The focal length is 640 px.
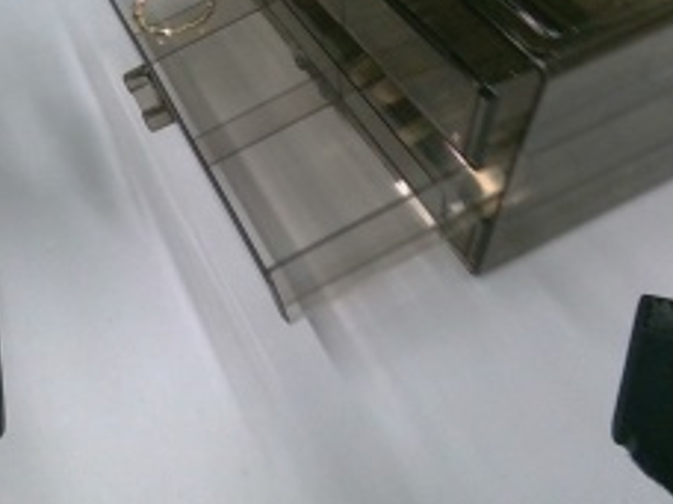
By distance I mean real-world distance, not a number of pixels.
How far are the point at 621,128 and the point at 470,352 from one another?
9.1 cm

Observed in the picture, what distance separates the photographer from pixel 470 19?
0.193 m

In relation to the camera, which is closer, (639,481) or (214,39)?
(639,481)

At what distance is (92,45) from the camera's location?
0.347 metres

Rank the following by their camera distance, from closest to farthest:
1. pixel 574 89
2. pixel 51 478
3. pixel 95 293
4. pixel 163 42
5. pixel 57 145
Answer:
pixel 574 89 < pixel 51 478 < pixel 95 293 < pixel 57 145 < pixel 163 42

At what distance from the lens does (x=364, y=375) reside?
0.791 ft

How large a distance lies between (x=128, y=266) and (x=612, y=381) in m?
0.191

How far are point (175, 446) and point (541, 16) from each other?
7.16 inches

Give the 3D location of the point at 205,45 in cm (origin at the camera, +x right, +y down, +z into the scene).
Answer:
(-7.2, -11.3, 34.4)

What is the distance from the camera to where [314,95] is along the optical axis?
0.321 m

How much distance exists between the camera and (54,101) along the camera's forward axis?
32.5 cm

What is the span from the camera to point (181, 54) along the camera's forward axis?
341 millimetres

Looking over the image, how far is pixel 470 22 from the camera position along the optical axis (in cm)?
19.3

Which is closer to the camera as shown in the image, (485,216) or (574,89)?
(574,89)

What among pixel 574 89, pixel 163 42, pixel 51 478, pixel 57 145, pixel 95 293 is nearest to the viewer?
pixel 574 89

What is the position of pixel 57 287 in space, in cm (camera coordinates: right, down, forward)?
(-12.1, 1.5, 26.3)

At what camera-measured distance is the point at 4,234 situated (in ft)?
0.915

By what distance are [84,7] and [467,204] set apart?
10.66 inches

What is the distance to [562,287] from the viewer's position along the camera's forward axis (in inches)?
10.25

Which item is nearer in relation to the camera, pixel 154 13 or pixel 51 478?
pixel 51 478

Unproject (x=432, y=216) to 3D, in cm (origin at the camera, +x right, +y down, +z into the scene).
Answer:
(3.1, -1.2, 22.5)

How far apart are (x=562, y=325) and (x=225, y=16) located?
0.787 ft

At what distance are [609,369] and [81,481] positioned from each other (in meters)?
0.192
